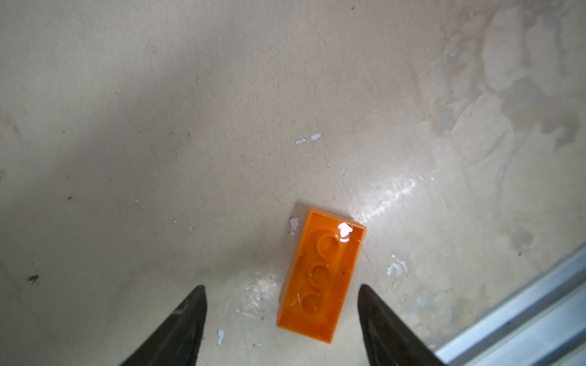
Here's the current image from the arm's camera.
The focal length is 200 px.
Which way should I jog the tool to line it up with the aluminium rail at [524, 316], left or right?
right
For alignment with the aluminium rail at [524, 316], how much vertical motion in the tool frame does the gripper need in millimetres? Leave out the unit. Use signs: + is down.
37
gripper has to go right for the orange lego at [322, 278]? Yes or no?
yes
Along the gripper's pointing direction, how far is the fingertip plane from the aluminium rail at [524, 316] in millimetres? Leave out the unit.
12
